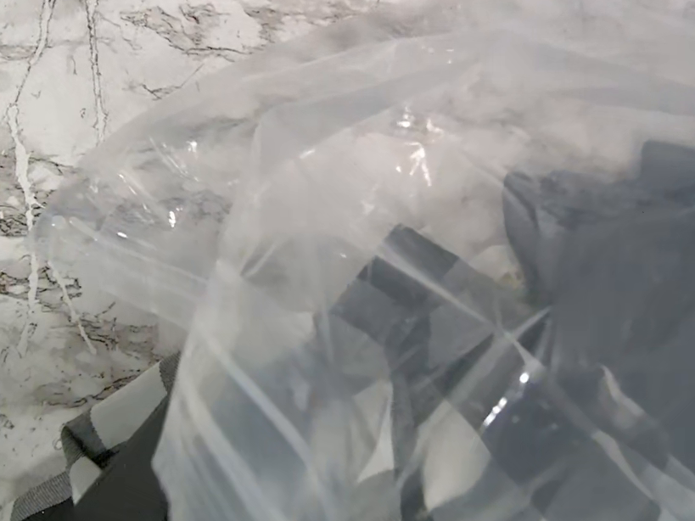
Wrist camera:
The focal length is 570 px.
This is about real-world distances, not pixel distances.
How far are the spot at (129,29) and the spot at (48,316) from each other? A rough figure will do. Answer in a sentence.
My estimate is 20 centimeters.

Q: distance between the spot at (66,300) and the spot at (641,59)? A rough figure will do. Tell me briefly.
roughly 41 centimeters

distance from the spot at (3,456) to the spot at (187,86)? A rough figure will do. Tell me briefly.
Estimated: 23 centimeters.

Guess how far the spot at (3,456) is from the lens. A rough figure will do. Answer in a sentence.
I'd say 30 centimeters.

Range to the spot at (641,59)? A rough figure will do. Tell me briefly.
41 centimeters, roughly.

Tell me the distance from the viewpoint to the spot at (111,165). A rough figure will do. Tell me briefly.
Approximately 35 centimeters.

What's the depth of the spot at (66,300) in this frame? A rough figure will do. Answer in a sentence.
The depth is 33 centimeters.

how much further back is the spot at (187,86) compared to the spot at (48,316)
A rough figure will do. Answer in a sentence.
Depth difference is 6 centimeters.

